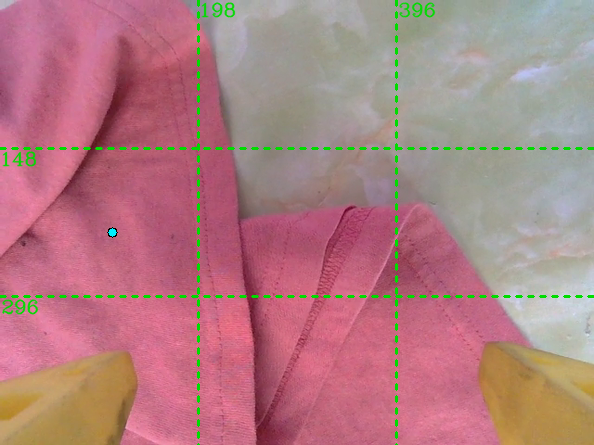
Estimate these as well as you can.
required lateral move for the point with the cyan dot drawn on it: left
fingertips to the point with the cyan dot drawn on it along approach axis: 7.7 cm
